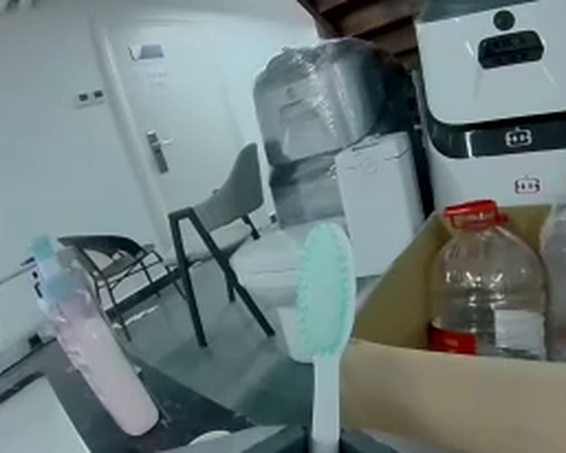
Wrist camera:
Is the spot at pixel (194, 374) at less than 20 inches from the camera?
no
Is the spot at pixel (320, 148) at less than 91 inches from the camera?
yes
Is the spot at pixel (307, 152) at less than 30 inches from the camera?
no
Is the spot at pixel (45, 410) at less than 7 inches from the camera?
no
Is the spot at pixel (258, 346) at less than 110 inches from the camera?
yes
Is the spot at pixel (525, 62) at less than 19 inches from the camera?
no
